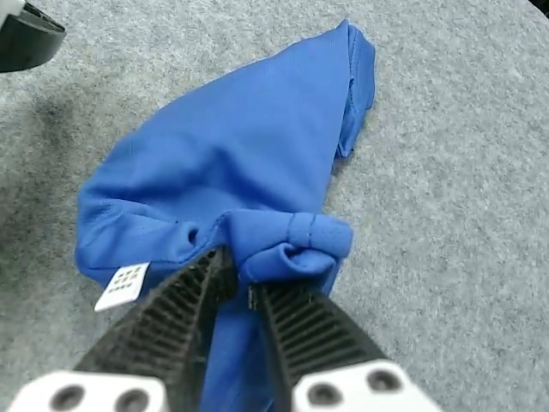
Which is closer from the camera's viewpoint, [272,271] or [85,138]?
[272,271]

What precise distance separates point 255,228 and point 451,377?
17.6 cm

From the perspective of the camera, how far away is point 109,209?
16.9 cm

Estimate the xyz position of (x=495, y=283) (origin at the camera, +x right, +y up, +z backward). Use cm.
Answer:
(14.4, -5.3, -24.9)

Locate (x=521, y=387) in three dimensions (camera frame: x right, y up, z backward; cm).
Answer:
(15.0, -11.1, -23.0)

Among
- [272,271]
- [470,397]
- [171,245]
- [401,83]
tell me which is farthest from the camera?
[401,83]

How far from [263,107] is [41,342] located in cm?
16.1

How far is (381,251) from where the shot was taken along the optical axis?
243 millimetres

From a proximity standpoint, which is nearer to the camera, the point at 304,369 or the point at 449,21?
the point at 304,369

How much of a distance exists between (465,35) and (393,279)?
0.22m

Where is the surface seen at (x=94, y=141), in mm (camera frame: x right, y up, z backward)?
(-105, 36, -235)

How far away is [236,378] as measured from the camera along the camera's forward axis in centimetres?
13.4

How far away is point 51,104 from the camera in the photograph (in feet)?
0.78

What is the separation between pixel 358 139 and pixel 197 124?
123mm

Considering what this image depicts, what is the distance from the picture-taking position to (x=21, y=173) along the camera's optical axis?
0.721 ft

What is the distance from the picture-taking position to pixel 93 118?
0.24 meters

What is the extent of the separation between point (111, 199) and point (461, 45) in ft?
0.97

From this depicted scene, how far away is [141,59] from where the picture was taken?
0.859 ft

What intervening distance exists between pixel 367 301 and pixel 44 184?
0.646ft

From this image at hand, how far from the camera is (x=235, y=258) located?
12.5 centimetres

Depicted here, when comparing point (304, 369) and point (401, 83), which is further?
point (401, 83)

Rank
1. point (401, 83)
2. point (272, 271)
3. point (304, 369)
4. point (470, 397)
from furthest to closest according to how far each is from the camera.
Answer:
point (401, 83) → point (470, 397) → point (272, 271) → point (304, 369)

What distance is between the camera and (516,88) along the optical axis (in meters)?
0.31
